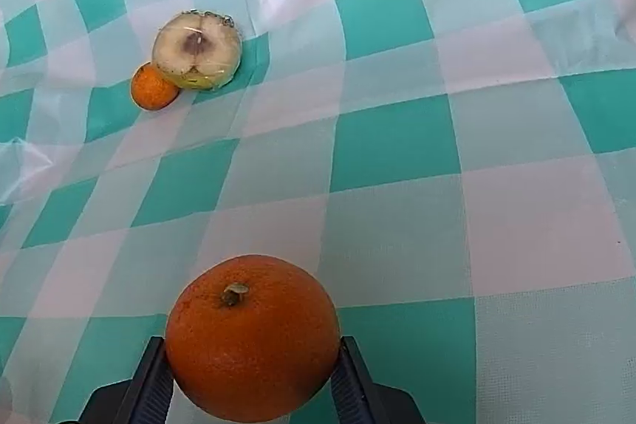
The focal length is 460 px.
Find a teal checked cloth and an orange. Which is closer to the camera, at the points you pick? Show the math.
Teal checked cloth: at (534, 93), depth ~ 17.2 cm
Orange: at (255, 326), depth ~ 10.2 cm
Comparison: 10.2 < 17.2
Closer: orange
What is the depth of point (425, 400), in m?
0.12
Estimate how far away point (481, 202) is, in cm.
15.3
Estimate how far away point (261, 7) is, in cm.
30.8
